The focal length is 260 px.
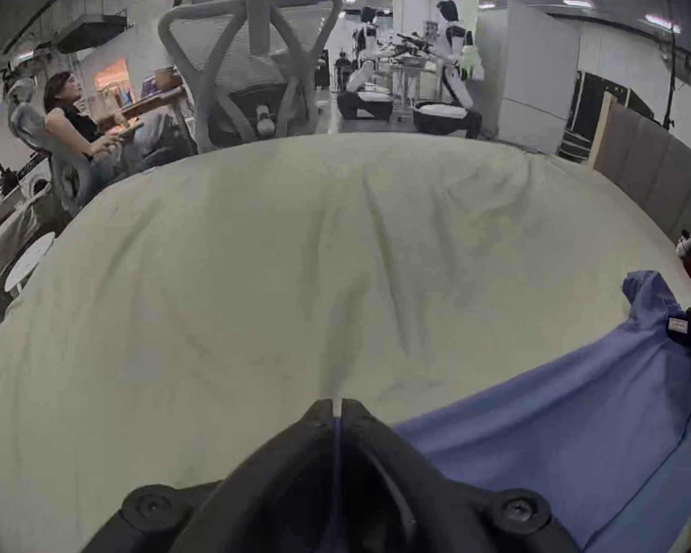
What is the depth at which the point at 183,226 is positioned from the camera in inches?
14.08

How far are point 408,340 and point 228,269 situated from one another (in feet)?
0.692

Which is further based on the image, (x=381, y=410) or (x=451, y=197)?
(x=451, y=197)

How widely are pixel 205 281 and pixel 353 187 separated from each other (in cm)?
27.7

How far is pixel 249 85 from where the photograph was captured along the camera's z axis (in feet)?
2.059

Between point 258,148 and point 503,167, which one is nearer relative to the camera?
point 503,167

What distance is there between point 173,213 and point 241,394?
0.373 meters

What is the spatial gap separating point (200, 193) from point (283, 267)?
31.0 centimetres

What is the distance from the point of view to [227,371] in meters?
0.193

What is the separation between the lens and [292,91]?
2.328ft

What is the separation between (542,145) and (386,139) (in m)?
3.042

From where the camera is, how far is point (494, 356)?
0.660ft

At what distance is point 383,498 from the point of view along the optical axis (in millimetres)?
58

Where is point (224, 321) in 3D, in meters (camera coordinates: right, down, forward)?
(-0.117, 0.043, 0.229)

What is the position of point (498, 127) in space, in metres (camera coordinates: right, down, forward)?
(1.704, -1.676, 2.262)

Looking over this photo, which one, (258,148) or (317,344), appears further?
(258,148)

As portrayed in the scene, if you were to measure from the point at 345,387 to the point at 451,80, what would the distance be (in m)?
2.968

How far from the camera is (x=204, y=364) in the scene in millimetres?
196

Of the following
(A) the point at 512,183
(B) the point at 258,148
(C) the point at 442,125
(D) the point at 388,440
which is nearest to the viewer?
(D) the point at 388,440

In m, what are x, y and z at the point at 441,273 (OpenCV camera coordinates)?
(0.105, -0.004, 0.274)

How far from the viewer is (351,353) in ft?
0.682

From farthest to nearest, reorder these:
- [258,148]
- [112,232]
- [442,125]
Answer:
[442,125] > [258,148] > [112,232]

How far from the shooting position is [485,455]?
13.1 centimetres
